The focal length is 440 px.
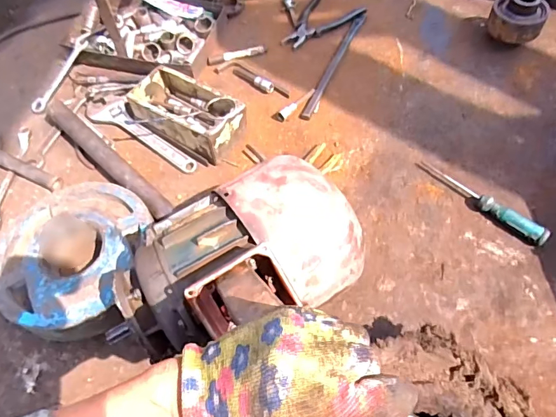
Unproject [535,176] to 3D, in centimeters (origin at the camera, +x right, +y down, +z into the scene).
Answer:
(43.2, -5.5, 73.6)

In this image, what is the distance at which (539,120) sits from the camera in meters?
0.79

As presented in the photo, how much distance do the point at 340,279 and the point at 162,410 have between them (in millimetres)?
303

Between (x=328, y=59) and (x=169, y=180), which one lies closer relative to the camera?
(x=169, y=180)

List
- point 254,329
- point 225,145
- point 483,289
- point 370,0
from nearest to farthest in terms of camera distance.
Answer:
point 254,329 < point 483,289 < point 225,145 < point 370,0

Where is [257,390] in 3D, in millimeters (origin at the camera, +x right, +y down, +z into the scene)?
(-11, 95, 229)

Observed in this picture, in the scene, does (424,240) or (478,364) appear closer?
(478,364)

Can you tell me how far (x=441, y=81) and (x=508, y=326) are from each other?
19.28 inches

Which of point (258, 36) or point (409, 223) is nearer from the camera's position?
point (409, 223)

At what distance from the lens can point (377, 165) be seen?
0.77m

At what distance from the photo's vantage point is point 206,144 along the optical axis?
0.75 metres

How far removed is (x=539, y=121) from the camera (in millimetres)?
793

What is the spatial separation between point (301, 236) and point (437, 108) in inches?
19.43

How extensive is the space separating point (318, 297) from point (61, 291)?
14.59 inches

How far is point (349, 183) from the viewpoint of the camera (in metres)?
0.75

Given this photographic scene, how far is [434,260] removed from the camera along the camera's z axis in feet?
2.20

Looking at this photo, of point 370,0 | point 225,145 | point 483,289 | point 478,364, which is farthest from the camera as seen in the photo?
point 370,0

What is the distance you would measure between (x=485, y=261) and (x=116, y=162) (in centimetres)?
62.2

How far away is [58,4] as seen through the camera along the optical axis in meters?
1.06

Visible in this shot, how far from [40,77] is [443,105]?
33.47 inches

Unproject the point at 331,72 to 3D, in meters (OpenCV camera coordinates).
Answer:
(0.109, -0.279, 0.894)

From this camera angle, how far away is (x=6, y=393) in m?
0.60

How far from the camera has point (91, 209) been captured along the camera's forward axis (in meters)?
0.69
